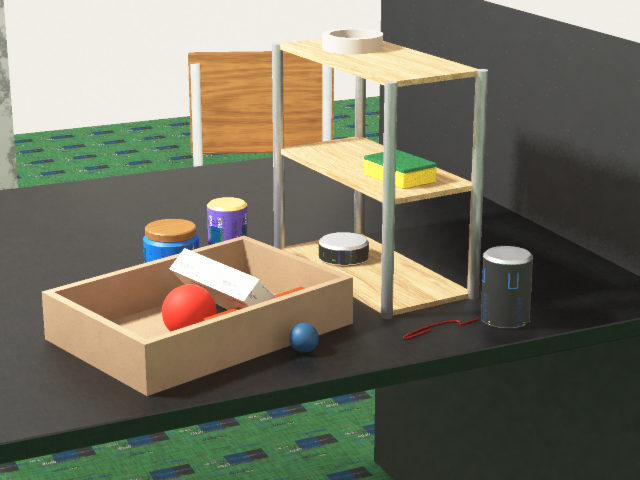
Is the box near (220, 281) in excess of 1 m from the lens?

Yes.

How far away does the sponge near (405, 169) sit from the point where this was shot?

Close to 2.0 m.

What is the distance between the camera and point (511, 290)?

Looks like 2.0 m.

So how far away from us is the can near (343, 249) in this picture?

It's 2.2 m away.

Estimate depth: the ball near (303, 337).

Its depth is about 1.9 m.

